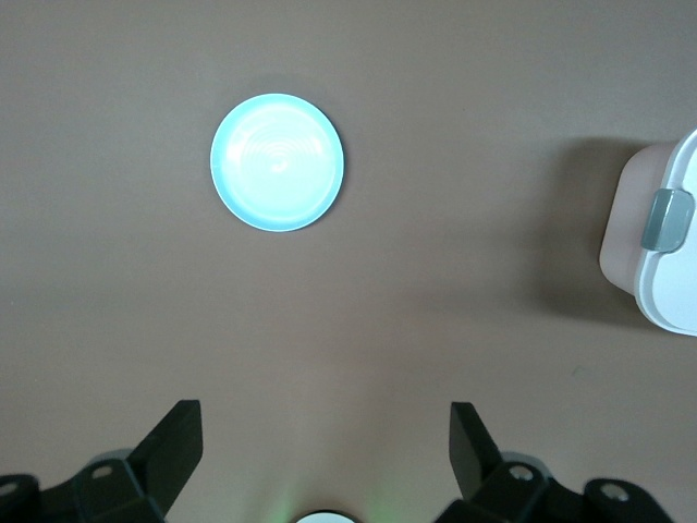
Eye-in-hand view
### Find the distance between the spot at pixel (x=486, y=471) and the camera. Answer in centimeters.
Depth: 11.4 centimeters.

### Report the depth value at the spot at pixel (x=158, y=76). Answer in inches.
Somewhere near 22.6 inches.

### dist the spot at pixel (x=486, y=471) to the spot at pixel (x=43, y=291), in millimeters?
About 742 millimeters, straight-line.

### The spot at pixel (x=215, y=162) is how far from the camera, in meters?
I'd estimate 0.582 meters.

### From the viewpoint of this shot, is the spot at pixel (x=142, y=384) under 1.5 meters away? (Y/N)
Y

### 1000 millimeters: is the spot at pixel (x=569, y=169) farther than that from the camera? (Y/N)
N

